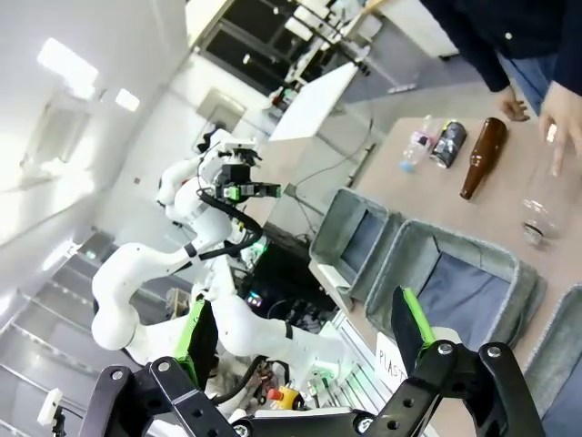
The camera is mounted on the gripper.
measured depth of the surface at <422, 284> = 0.64 metres.
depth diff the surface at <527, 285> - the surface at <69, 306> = -2.67 metres.
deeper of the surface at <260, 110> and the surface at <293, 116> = The surface at <260, 110>.
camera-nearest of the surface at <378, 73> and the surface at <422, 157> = The surface at <422, 157>.
